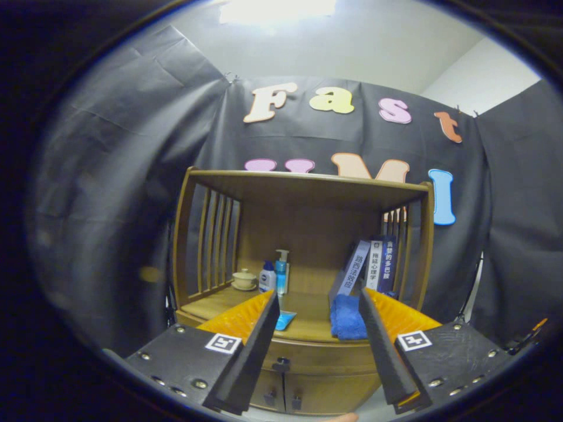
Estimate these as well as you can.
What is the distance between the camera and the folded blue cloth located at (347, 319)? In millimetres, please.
around 310mm
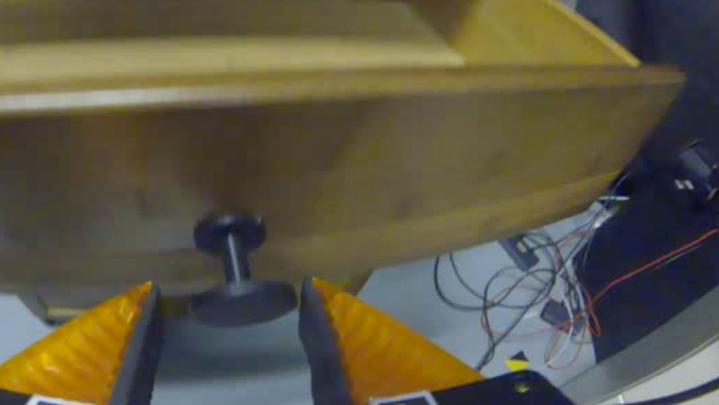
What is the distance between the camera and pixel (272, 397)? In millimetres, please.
around 731mm
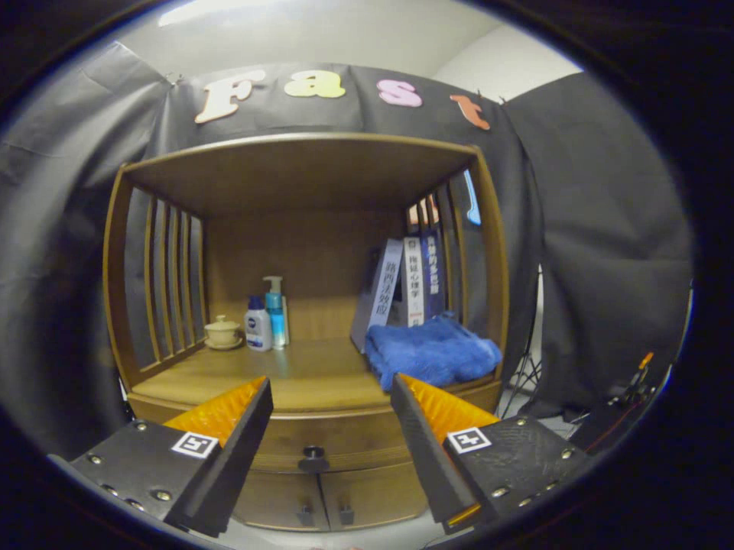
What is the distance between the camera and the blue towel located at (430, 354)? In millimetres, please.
around 292mm
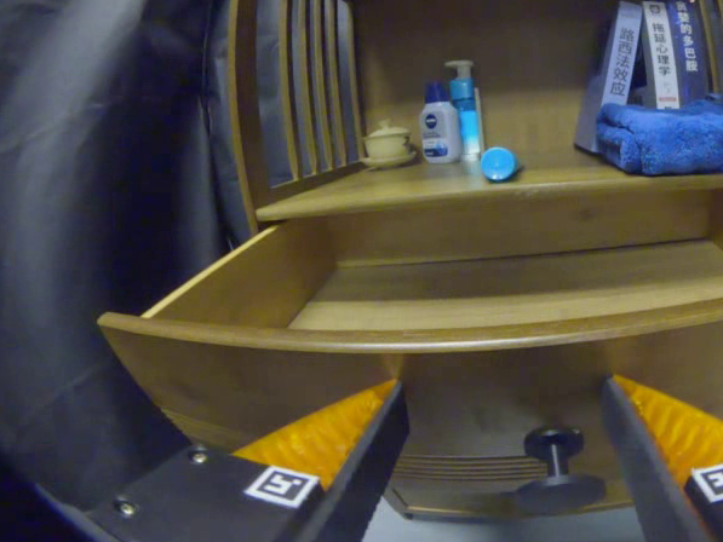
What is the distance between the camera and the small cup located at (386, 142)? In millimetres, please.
around 572mm
